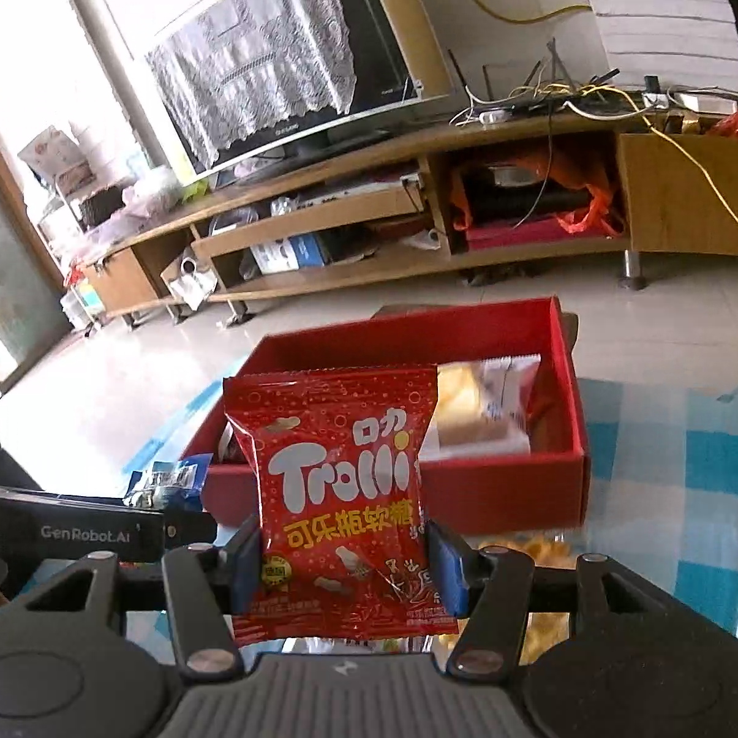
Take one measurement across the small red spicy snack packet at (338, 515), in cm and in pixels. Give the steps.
Real size ~ 7.1 cm
Endpoints: (331, 371), (345, 638)
Apparent size = sqrt((345 - 331)**2 + (638 - 371)**2) = 267 px
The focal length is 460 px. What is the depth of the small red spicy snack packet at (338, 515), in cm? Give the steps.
Distance from the camera = focal length * real size / apparent size = 460 * 7.1 / 267 = 12.2 cm
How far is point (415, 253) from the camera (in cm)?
103.6
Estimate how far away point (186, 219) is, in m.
1.14
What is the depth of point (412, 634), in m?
0.11
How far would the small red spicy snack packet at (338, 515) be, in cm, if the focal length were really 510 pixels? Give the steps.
Distance from the camera = focal length * real size / apparent size = 510 * 7.1 / 267 = 13.6 cm
